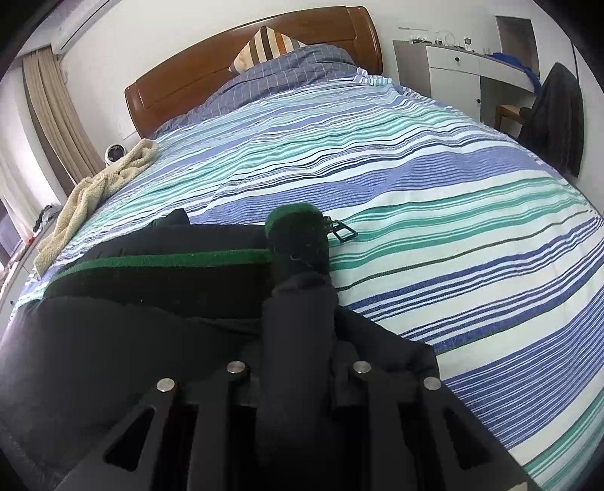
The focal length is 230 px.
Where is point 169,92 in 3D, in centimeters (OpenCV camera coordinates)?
(-88.1, -105.6, 111.9)

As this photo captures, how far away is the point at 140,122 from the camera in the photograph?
121.4 cm

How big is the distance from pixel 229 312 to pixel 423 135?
25.0cm

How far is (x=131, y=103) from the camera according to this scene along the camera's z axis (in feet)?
3.630

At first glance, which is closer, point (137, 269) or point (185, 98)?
point (137, 269)

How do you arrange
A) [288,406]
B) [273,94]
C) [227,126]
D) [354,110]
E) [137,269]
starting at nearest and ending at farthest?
[288,406], [137,269], [354,110], [227,126], [273,94]

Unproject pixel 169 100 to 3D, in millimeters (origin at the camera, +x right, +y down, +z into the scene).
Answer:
(-889, -1004, 1153)

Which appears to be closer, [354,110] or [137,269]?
[137,269]

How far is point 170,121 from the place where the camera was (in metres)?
1.217

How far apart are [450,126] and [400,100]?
0.691 feet

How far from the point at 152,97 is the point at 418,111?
1.705m

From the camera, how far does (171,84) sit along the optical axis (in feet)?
3.567

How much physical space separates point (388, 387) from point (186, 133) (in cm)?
105.0

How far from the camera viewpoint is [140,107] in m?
1.146

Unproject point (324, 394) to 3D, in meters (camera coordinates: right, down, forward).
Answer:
(0.007, 0.047, 0.062)

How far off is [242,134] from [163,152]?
451 mm

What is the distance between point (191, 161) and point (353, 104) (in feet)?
1.173

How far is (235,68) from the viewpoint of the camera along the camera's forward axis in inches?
41.48

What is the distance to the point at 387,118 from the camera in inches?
11.06

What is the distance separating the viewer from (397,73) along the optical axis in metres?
1.236

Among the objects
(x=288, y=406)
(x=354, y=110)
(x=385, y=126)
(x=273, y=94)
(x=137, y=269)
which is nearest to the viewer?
(x=288, y=406)

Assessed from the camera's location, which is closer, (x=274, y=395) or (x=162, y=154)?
(x=274, y=395)

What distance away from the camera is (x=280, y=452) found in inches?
1.77
